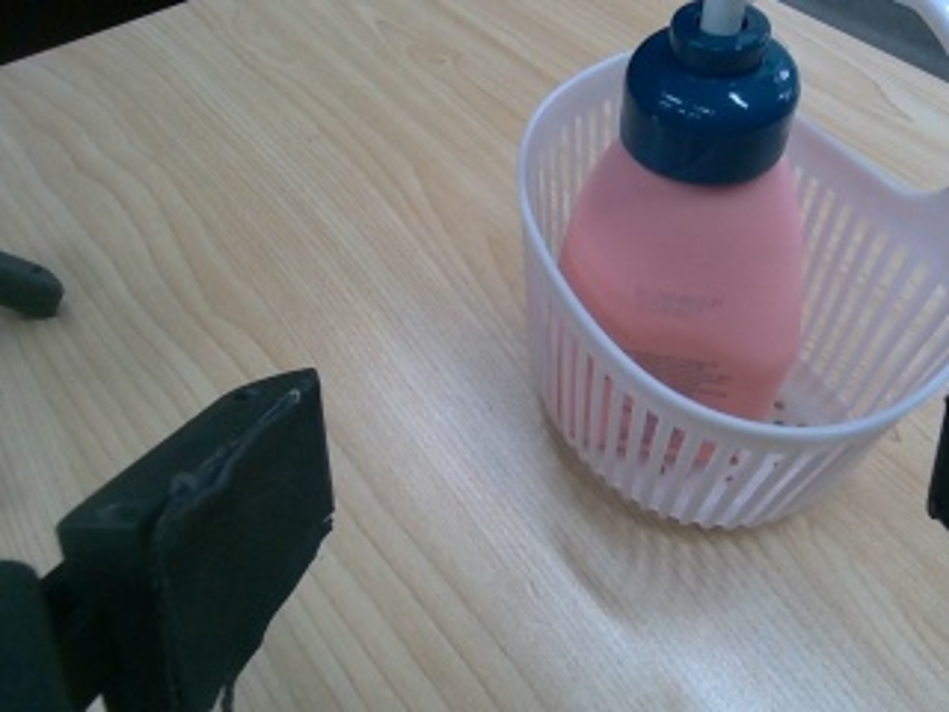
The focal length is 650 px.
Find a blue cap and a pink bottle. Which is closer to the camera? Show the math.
Blue cap: pixel (710, 93), depth ≈ 13.0 cm
Pink bottle: pixel (695, 274), depth ≈ 15.1 cm
Comparison: 13.0 < 15.1
Closer: blue cap
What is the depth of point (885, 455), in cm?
23.0
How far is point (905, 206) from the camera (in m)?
0.167
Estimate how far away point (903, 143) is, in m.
0.329
